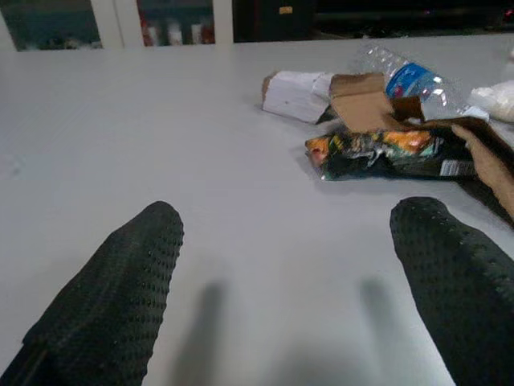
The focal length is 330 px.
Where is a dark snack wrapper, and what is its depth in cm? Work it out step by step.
Position in the image: (434, 153)
Opposite edges: (308, 154), (470, 153)
Span in pixels = √((470 - 308)² + (154 - 153)²) = 162 px
Actual span ≈ 11.4 cm
Distance = focal length · actual span / span in pixels = 330 · 11.4 / 162 = 23.2 cm
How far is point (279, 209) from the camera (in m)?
0.21
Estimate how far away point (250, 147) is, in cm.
28.7
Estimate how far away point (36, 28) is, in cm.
94.1
